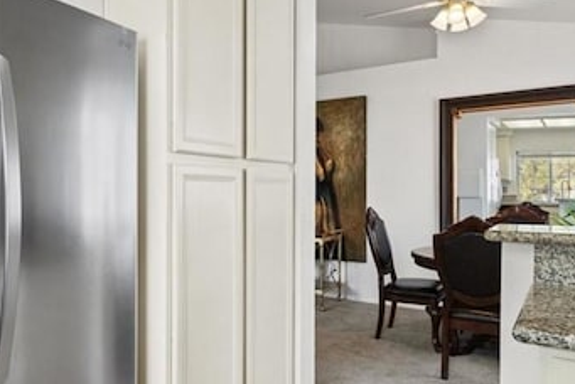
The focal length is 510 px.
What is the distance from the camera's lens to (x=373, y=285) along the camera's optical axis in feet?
18.0

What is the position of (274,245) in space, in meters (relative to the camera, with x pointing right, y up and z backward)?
(-0.07, -0.24, -2.29)

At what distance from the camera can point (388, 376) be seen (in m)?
3.38

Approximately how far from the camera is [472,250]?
3239 millimetres

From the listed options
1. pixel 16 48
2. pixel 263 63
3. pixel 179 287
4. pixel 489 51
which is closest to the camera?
pixel 16 48

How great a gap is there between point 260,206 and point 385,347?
2.26 m

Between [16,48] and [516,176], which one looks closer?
[16,48]

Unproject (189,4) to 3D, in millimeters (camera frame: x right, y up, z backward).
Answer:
(-342, 649, -1742)

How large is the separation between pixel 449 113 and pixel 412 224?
1136mm

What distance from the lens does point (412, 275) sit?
5309mm

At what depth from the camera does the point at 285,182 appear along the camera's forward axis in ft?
7.86

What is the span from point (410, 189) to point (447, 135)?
62 cm

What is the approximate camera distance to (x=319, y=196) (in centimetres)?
578

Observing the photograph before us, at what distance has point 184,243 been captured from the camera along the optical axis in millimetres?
1727

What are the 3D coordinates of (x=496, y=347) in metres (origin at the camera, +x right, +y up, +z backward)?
(1.55, -1.17, -4.05)

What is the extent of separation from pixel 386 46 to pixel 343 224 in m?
1.90

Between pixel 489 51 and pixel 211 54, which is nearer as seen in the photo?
pixel 211 54

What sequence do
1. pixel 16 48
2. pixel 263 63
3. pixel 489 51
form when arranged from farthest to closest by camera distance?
pixel 489 51
pixel 263 63
pixel 16 48

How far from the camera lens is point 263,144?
2.19m

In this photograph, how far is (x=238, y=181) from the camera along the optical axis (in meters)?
2.02

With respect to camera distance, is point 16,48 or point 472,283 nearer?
point 16,48

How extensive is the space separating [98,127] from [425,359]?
120 inches

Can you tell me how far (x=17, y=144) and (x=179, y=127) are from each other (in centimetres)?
61
